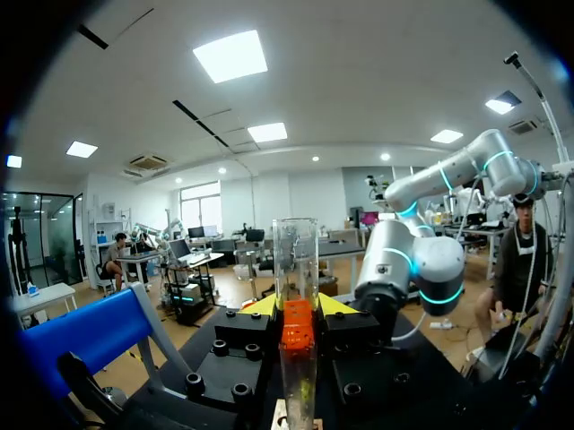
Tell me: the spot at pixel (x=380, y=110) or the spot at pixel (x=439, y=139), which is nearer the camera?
the spot at pixel (x=380, y=110)

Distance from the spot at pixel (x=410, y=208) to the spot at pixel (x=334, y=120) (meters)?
~2.72 meters

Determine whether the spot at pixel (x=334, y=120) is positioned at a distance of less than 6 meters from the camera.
yes

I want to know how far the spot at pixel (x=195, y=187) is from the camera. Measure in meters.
~5.25 meters

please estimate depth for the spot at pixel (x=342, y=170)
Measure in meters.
~5.25 meters

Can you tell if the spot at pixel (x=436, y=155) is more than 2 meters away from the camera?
yes

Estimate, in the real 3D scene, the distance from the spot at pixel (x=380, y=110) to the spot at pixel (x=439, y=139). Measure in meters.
~2.01 meters

